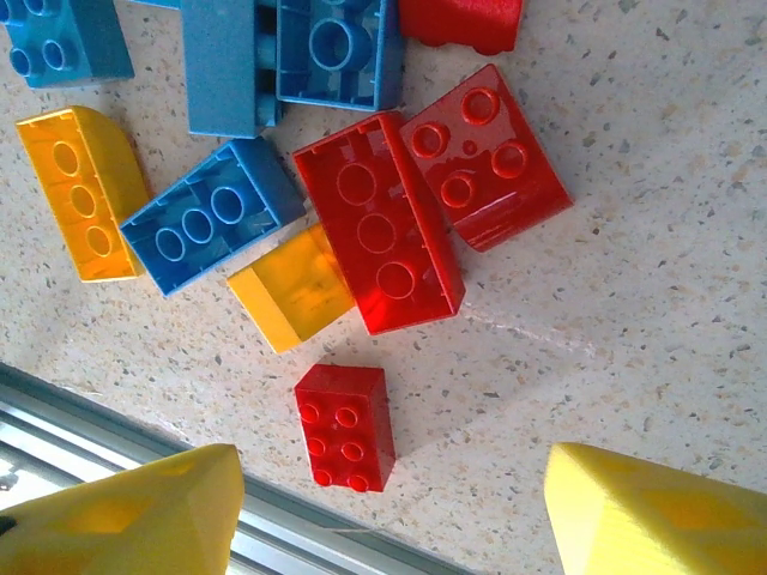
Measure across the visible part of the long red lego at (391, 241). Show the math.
Real size: about 6.3 cm
Edge pixels: (343, 130), (426, 321)
Apparent size = sqrt((426 - 343)^2 + (321 - 130)^2) = 208 px
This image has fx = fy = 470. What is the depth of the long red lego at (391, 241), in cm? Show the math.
Distance from the camera = focal length * real size / apparent size = 470 * 6.3 / 208 = 14.2 cm
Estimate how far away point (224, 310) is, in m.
0.20
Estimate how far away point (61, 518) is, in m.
0.06
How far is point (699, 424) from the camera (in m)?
0.16
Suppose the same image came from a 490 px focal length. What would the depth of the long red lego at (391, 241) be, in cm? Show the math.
Distance from the camera = focal length * real size / apparent size = 490 * 6.3 / 208 = 14.8 cm
